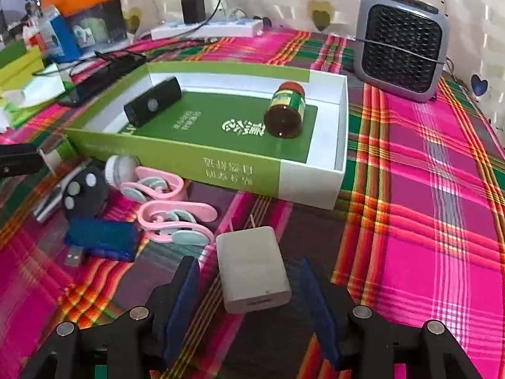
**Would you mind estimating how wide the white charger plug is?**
Maybe 31 millimeters.

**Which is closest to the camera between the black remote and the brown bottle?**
the black remote

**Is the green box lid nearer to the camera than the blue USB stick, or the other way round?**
The blue USB stick, it seems.

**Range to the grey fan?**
It's 224 millimeters away.

